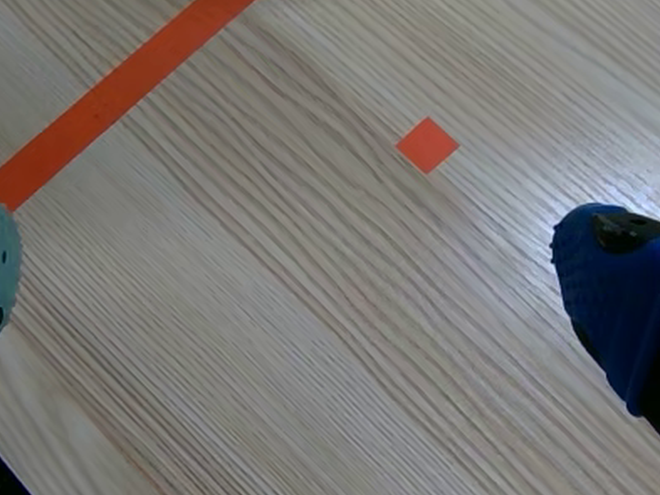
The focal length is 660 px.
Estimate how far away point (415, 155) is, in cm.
28.2
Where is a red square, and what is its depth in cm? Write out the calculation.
Pixel: (425, 145)
Endpoints: (412, 130), (443, 161)
Apparent size = sqrt((443 - 412)**2 + (161 - 130)**2) = 44 px
Actual size ~ 1.9 cm
Depth = focal length * actual size / apparent size = 660 * 1.9 / 44 = 28.5 cm
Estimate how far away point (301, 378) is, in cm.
25.7
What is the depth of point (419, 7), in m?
0.301
